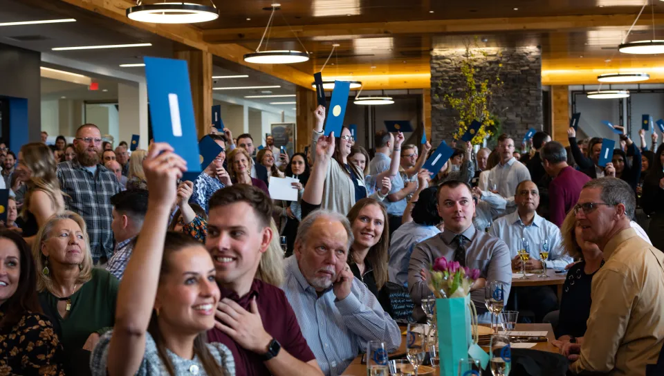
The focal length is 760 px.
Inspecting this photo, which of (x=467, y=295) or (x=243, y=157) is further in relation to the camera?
(x=243, y=157)

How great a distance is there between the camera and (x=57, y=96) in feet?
74.1

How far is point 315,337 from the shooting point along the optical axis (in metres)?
3.12

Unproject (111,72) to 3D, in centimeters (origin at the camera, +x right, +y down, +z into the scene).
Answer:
(-489, -255, 1691)

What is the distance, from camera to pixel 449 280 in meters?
2.42

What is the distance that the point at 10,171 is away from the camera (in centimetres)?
1010

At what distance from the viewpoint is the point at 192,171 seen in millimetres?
1564

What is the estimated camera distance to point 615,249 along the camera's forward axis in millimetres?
3316

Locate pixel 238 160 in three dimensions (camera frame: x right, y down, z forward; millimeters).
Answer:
(-781, -234, 6371)

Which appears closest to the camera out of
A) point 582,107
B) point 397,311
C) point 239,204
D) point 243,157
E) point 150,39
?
point 239,204

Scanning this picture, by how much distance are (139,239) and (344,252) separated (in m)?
1.62

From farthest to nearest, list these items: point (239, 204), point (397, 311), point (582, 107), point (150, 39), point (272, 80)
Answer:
point (582, 107), point (272, 80), point (150, 39), point (397, 311), point (239, 204)

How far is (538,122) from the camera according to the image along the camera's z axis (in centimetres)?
1426

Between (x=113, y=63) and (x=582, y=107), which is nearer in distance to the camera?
(x=113, y=63)

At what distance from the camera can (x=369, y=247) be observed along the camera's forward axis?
13.2 feet

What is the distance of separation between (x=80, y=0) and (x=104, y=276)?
6500 millimetres

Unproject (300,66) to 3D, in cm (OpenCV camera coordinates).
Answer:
(-73, -283, 1780)

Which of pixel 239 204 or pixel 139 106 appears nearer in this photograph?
pixel 239 204

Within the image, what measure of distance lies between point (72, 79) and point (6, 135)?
560 cm

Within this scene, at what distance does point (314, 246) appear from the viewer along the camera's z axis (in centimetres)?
314

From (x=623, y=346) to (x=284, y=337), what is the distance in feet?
4.97

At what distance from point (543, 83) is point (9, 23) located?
14784 millimetres

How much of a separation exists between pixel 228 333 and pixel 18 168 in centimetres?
353
